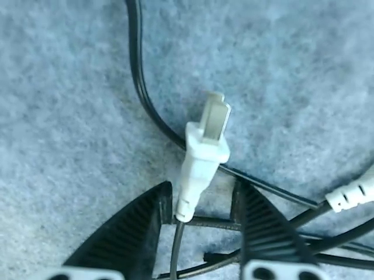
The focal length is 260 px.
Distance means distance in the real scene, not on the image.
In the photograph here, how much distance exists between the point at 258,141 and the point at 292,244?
0.136 feet

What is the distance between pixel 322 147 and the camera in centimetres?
11.1

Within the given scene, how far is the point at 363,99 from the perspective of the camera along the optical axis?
4.02 inches

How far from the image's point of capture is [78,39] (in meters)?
0.094

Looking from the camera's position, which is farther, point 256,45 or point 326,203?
point 326,203

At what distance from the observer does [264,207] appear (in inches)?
3.96

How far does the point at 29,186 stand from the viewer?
12.1 centimetres

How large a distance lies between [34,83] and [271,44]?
8.9 centimetres

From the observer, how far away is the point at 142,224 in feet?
0.311

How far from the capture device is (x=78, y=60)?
0.097m

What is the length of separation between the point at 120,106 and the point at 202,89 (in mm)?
33

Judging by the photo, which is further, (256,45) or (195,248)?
(195,248)

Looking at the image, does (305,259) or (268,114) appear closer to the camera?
(305,259)

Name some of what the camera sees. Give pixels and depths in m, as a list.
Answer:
- two-prong plug (205,152): 0.092 m

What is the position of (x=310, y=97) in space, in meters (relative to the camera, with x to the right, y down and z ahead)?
(0.045, -0.016, 0.102)

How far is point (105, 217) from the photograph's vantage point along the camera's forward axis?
128 mm

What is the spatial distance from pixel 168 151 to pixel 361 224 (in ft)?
0.332

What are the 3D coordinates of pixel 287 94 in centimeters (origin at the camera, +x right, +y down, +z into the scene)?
(3.6, -1.7, 10.1)
